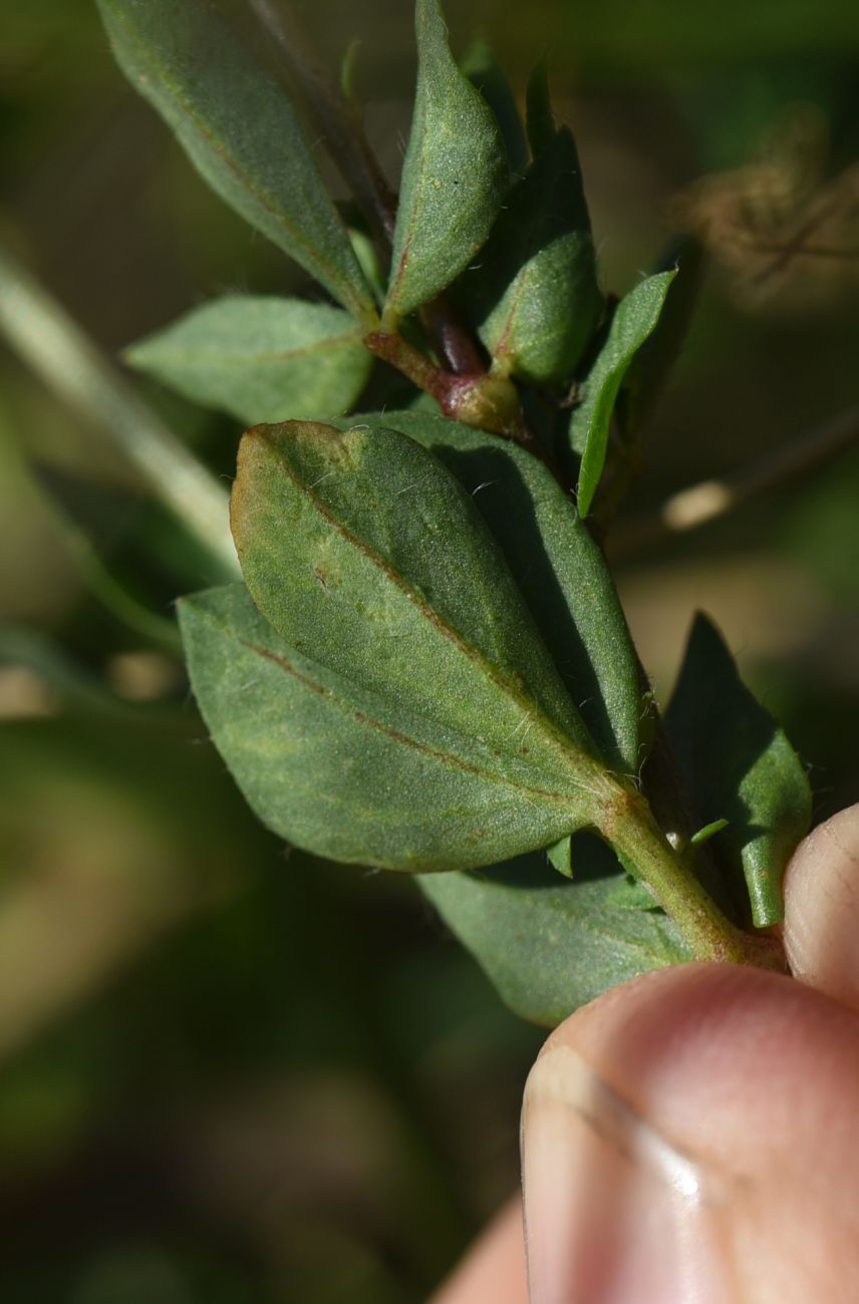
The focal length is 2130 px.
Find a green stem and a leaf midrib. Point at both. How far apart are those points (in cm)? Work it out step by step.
Green stem: pixel (683, 890), depth ≈ 8.7 cm
Leaf midrib: pixel (454, 637), depth ≈ 8.6 cm
Offset across the image ≈ 1.4 cm
Depth offset = 8.7 - 8.6 = 0.1 cm
Distance = √(offset across the image² + depth offset²) = √(1.4² + 0.1²) = 1.4 cm
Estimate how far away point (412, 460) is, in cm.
8.6
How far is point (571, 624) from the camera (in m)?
0.089
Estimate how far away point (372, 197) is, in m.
0.094
